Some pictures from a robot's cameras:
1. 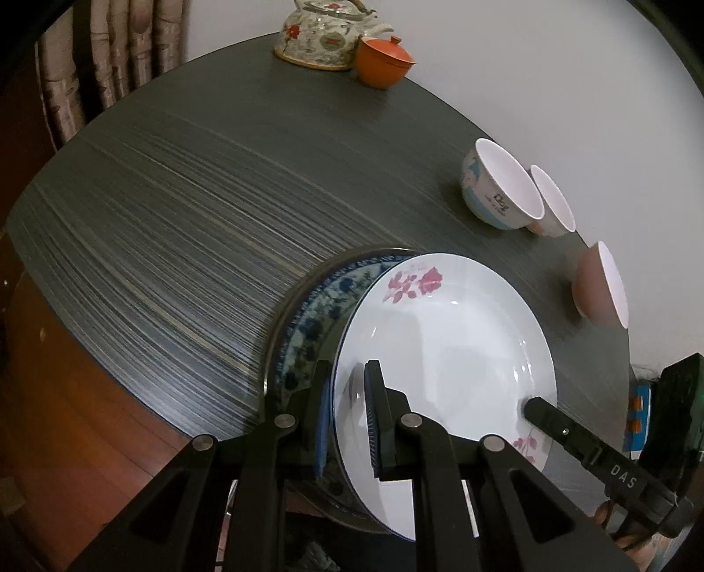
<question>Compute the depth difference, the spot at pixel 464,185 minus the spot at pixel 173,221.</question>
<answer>0.098m</answer>
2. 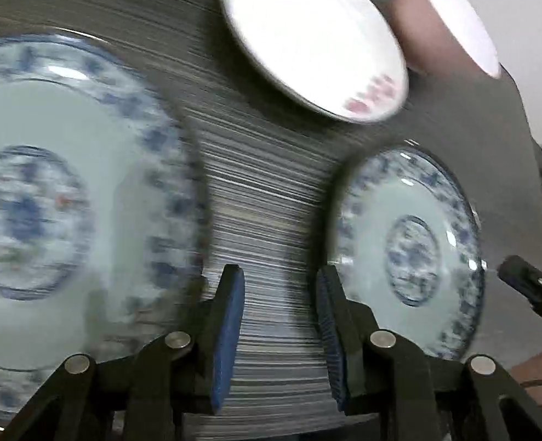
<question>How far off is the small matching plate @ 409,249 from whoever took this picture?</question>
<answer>0.247m</answer>
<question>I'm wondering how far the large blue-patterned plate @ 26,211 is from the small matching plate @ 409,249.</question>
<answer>0.251m</answer>
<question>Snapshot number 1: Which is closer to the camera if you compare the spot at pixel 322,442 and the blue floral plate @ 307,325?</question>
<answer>the spot at pixel 322,442</answer>
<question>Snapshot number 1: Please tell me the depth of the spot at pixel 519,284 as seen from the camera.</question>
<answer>0.275m</answer>
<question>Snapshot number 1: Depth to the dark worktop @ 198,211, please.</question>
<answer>0.173m</answer>
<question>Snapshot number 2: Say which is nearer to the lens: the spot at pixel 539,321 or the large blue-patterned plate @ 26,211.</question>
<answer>the large blue-patterned plate @ 26,211</answer>
